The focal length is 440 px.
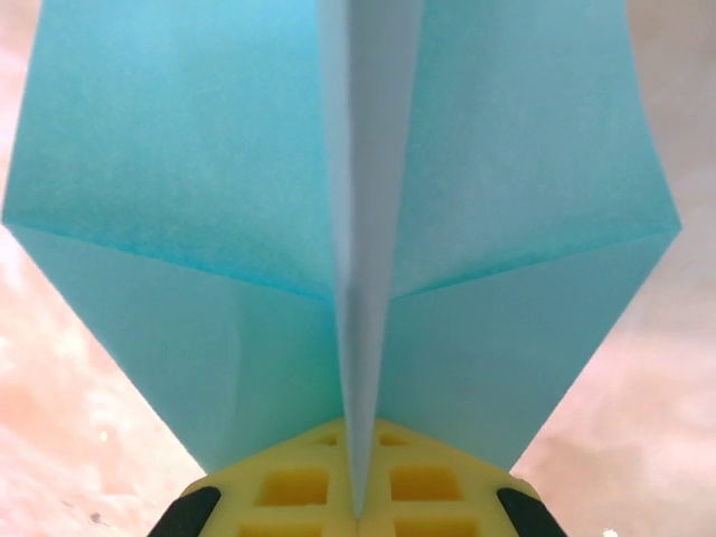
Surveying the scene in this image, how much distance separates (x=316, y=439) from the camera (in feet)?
0.261

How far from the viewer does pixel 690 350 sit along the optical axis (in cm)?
12.8

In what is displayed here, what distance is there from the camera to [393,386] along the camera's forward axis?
9.1cm

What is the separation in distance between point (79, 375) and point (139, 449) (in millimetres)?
35

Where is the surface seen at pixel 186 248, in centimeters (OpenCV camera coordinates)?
(-3.3, -0.5, 8.5)

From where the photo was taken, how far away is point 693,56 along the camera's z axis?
11.2cm

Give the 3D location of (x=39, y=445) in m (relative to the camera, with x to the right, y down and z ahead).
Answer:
(-0.125, 0.068, 0.171)

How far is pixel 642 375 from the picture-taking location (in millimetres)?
131

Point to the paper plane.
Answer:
(358, 167)

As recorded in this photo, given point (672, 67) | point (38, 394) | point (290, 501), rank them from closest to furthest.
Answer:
point (290, 501) < point (672, 67) < point (38, 394)

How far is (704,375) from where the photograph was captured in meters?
0.129

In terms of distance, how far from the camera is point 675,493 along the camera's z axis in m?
0.138

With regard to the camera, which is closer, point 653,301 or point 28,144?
point 28,144

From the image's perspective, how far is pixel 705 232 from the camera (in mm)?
120

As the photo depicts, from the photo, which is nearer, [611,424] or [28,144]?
[28,144]

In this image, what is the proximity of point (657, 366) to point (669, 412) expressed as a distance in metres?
0.016

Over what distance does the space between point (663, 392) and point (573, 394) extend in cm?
2.6

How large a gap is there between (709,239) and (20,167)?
16.6 centimetres
